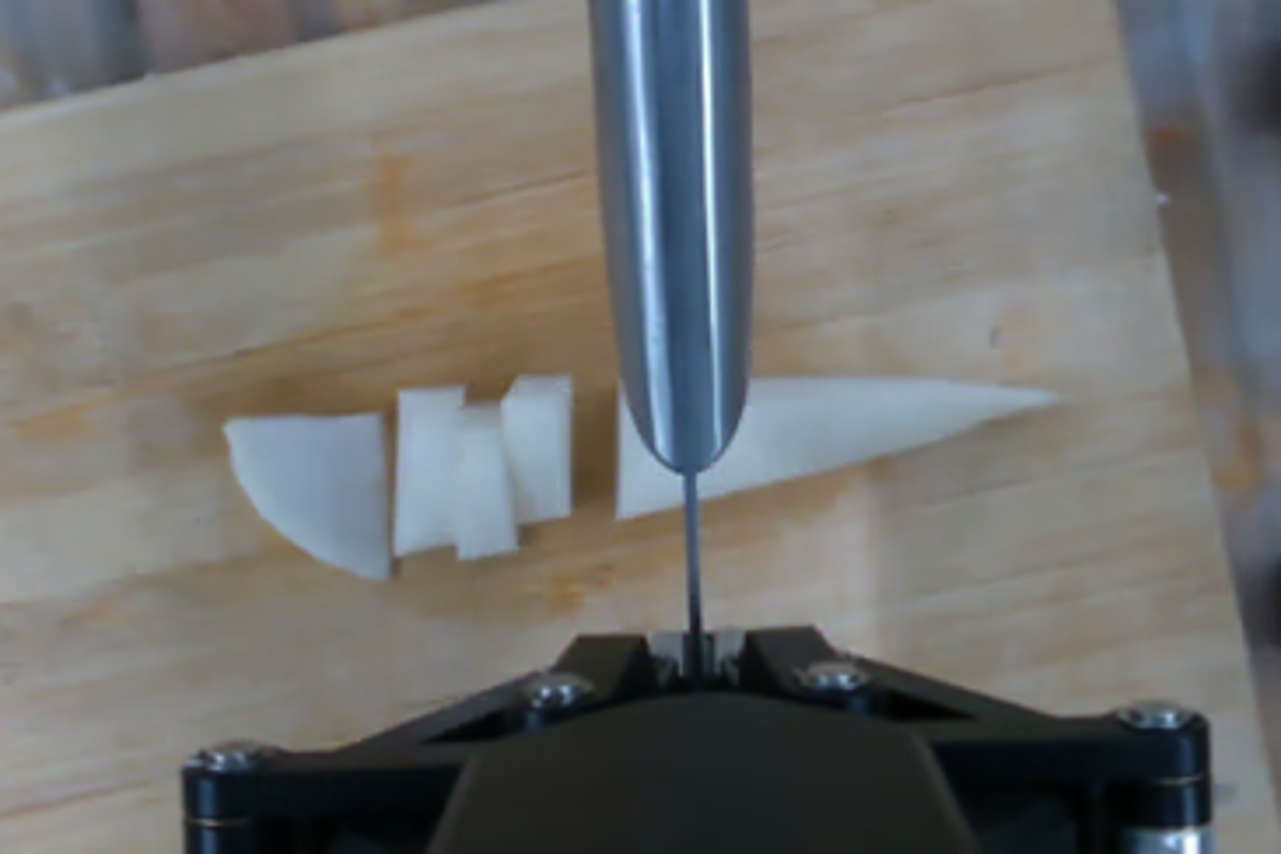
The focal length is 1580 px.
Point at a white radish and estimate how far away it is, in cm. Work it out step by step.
Location: (302, 456)
Opposite edges: (303, 418), (311, 555)
Size in the image = √((311 - 303)² + (555 - 418)²) = 137 px
Real size ≈ 2.8 cm
Distance from the camera = focal length · real size / size in the image = 1580 · 2.8 / 137 = 32.3 cm
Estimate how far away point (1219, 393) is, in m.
0.35
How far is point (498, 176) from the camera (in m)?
0.33
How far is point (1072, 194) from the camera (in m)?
0.33
